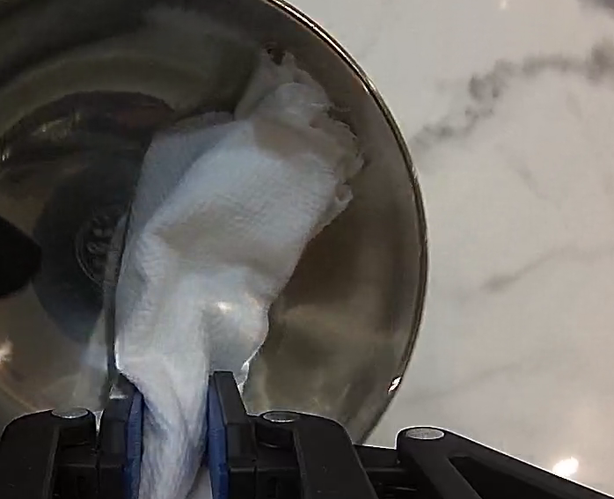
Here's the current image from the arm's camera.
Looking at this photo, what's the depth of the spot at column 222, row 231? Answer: 139 millimeters, roughly.
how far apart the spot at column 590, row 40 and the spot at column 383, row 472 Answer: Straight line: 409 millimeters.
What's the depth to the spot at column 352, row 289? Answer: Depth: 147 millimeters.
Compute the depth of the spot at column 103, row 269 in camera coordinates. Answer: It's about 148 millimeters away.
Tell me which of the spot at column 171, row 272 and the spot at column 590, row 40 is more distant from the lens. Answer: The farther one is the spot at column 590, row 40.
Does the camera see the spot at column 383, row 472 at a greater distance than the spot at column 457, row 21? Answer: No.
